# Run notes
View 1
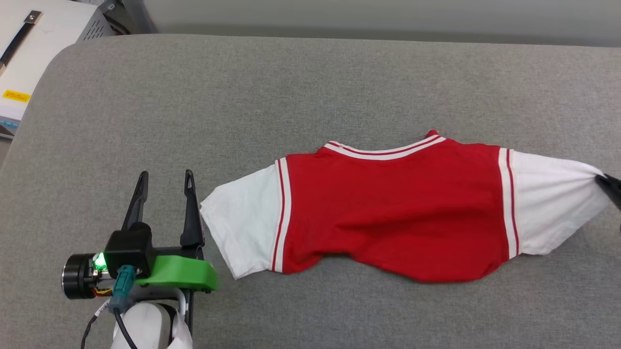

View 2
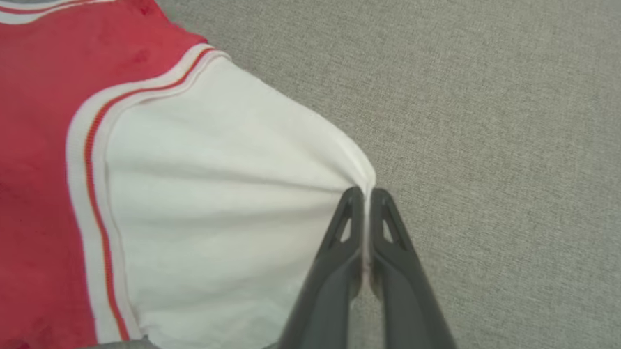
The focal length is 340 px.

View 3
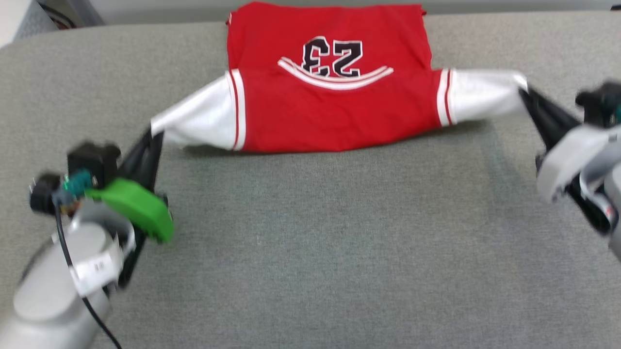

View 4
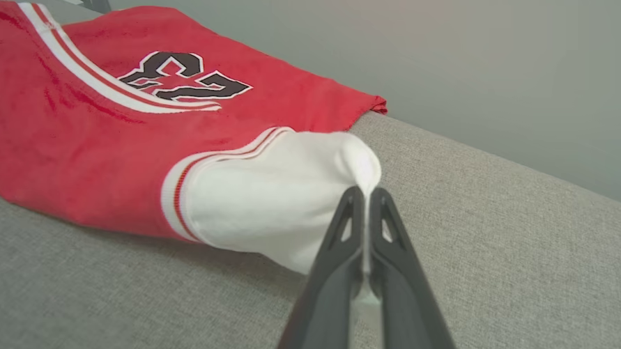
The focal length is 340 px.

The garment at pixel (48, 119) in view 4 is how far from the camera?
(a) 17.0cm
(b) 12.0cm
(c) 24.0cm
c
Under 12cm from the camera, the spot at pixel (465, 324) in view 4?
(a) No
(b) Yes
a
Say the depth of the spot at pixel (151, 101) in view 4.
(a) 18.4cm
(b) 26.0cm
b
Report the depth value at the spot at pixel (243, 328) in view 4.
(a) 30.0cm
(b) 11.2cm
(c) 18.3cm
c
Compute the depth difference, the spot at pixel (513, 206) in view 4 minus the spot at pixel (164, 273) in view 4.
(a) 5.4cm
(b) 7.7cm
a
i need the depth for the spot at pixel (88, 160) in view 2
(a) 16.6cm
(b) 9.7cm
a
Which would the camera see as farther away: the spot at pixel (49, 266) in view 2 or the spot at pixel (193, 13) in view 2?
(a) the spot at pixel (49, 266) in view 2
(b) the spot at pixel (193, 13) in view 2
b
